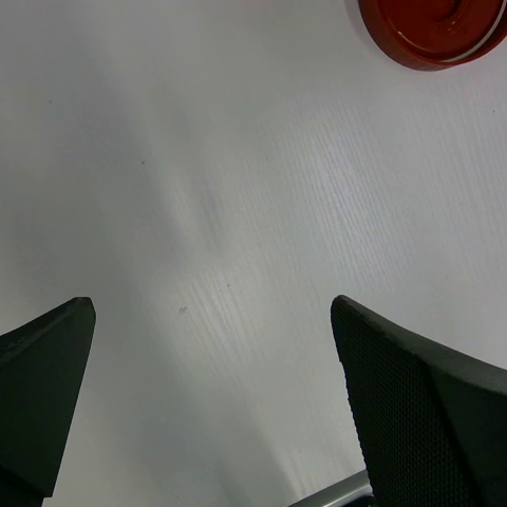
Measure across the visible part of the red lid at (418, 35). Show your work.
True size ≈ 9.4 cm
Endpoints: (370, 35), (506, 35)
Size in pixels = 506 − 370 = 136 px
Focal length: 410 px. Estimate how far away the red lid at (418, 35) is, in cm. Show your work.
Distance = focal length × true size / size in pixels = 410 × 9.4 / 136 = 28.3 cm
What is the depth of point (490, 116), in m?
0.31
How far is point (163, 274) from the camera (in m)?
0.29
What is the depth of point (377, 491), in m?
0.11
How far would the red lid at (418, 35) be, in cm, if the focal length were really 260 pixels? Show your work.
Distance = focal length × true size / size in pixels = 260 × 9.4 / 136 = 18.0 cm
